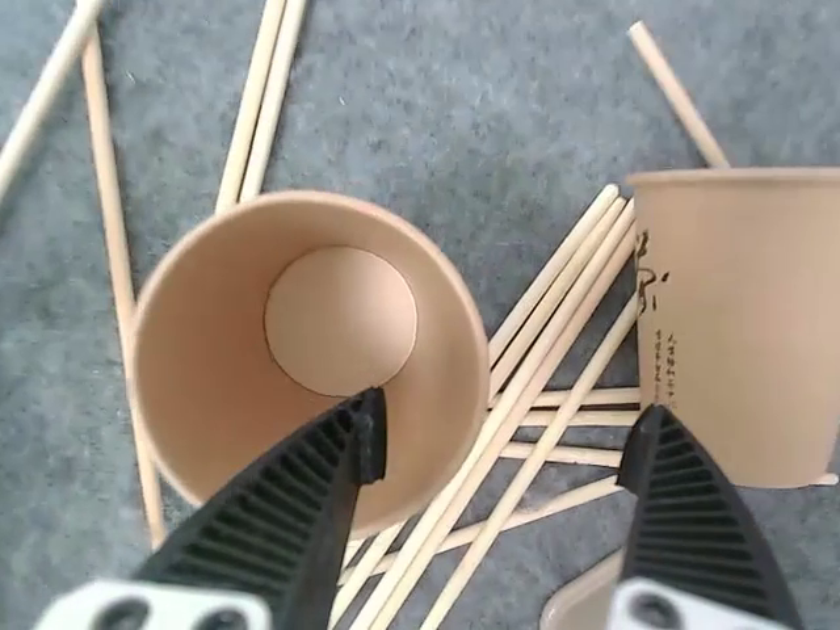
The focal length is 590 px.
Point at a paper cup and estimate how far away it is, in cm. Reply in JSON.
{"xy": [298, 301], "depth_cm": 20.5}
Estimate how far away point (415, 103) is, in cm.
20.6
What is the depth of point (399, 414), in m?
0.18
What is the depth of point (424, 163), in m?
0.21
